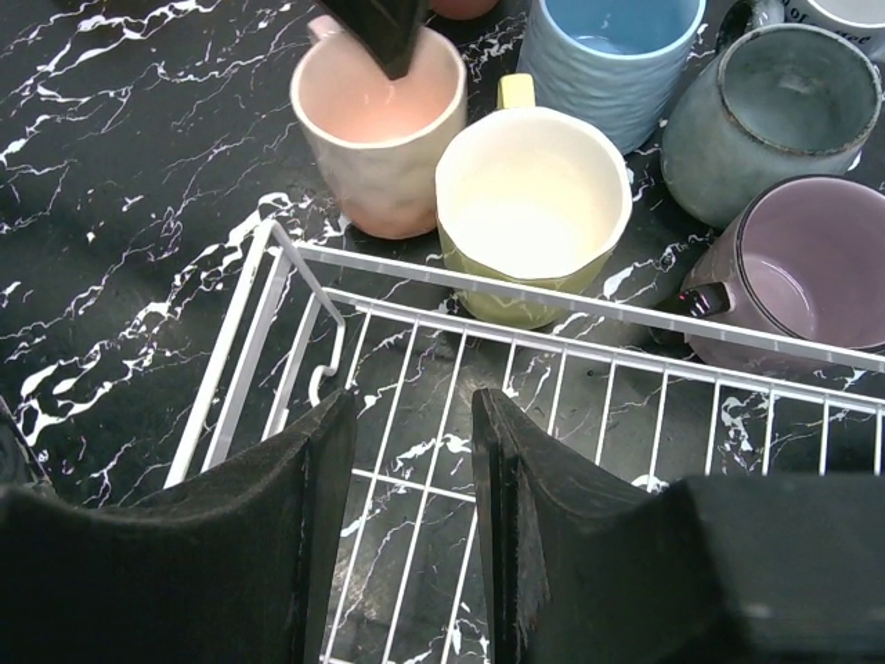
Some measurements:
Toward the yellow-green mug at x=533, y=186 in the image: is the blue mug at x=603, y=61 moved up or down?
Down.
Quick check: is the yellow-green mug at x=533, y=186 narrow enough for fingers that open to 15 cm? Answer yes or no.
Yes.
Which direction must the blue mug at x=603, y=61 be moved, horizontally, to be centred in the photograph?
Left.
